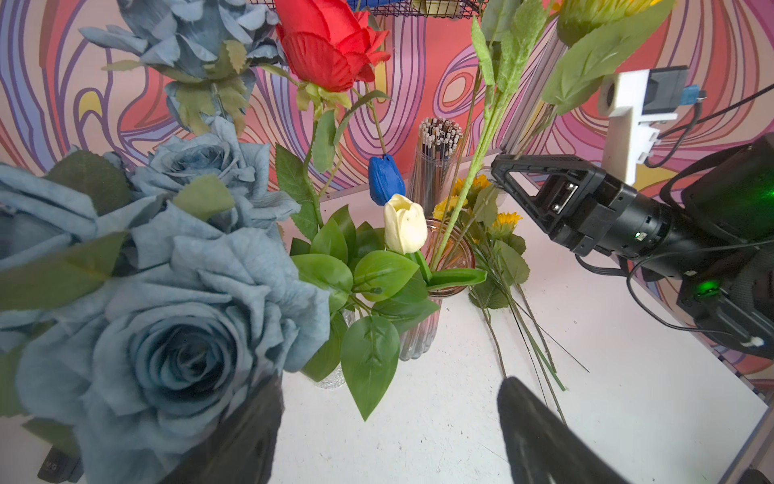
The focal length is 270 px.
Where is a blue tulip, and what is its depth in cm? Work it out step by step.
Position in the image: (385, 180)
Edge pixels: (369, 182), (401, 176)
Apparent size = sqrt((401 - 369)^2 + (182 - 176)^2) = 33 px
Actual size: about 2.9 cm
Distance from the camera = focal length * actual size / apparent size = 270 * 2.9 / 33 = 23.7 cm
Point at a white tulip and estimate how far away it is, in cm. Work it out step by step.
Position in the image: (404, 214)
Edge pixels: (405, 197), (406, 253)
Apparent size = sqrt((406 - 405)^2 + (253 - 197)^2) = 56 px
Actual size: about 3.9 cm
Distance from the camera = focal length * actual size / apparent size = 270 * 3.9 / 56 = 18.8 cm
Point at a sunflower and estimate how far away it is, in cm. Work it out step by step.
Position in the image: (506, 222)
Edge pixels: (494, 238), (512, 213)
Apparent size = sqrt((512 - 494)^2 + (238 - 213)^2) = 31 px
Actual size: about 6.2 cm
Distance from the camera = focal length * actual size / apparent size = 270 * 6.2 / 31 = 54.0 cm
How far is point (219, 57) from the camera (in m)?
0.12
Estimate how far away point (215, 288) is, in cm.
8.9
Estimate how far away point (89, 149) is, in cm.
39.2
